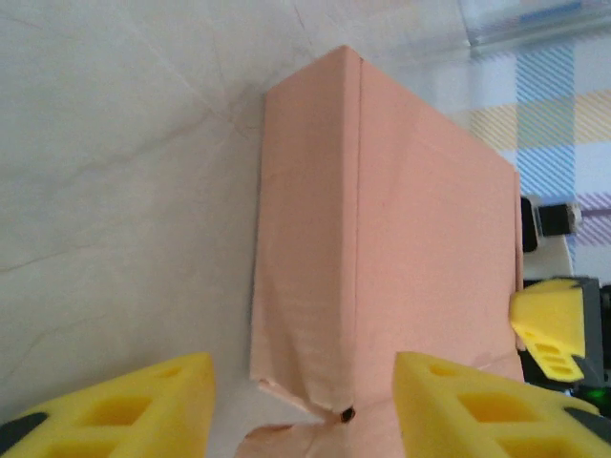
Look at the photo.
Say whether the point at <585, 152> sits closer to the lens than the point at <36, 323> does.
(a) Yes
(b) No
(b) No

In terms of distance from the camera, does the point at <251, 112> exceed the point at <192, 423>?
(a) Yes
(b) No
(a) Yes

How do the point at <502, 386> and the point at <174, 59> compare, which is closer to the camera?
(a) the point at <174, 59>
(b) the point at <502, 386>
(b) the point at <502, 386>

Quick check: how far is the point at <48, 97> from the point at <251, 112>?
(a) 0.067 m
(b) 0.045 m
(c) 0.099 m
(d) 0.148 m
(a) 0.067 m

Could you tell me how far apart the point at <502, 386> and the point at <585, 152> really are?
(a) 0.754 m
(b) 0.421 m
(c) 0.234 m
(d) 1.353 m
(a) 0.754 m

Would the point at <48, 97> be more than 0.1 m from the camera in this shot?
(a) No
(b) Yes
(a) No

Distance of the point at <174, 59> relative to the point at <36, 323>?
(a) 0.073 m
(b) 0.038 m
(a) 0.073 m

